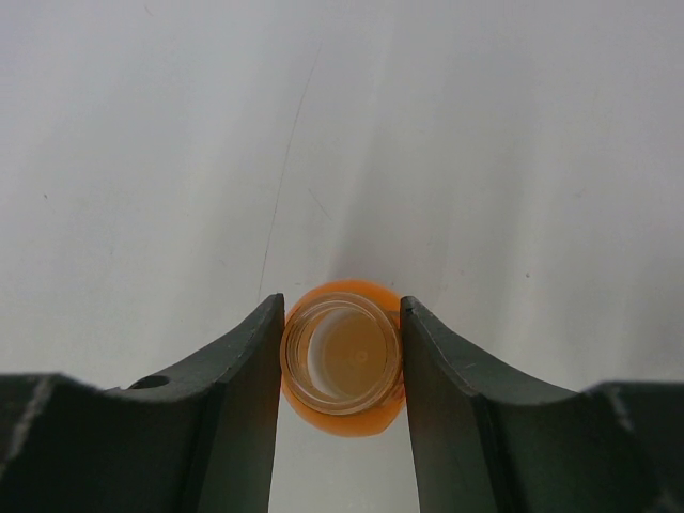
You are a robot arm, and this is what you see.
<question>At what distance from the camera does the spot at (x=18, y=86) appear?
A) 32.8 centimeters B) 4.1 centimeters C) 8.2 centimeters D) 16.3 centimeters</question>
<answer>A) 32.8 centimeters</answer>
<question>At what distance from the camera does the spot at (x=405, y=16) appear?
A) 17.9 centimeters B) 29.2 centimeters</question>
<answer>B) 29.2 centimeters</answer>
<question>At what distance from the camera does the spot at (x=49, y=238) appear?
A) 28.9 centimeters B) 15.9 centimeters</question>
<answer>A) 28.9 centimeters</answer>
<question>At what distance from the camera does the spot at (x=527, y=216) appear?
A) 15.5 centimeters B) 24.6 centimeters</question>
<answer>B) 24.6 centimeters</answer>
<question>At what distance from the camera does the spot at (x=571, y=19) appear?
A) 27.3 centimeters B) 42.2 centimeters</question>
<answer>A) 27.3 centimeters</answer>
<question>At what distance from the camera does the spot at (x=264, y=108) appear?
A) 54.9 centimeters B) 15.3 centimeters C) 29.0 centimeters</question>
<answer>C) 29.0 centimeters</answer>
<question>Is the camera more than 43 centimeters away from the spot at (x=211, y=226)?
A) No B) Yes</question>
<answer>A) No</answer>
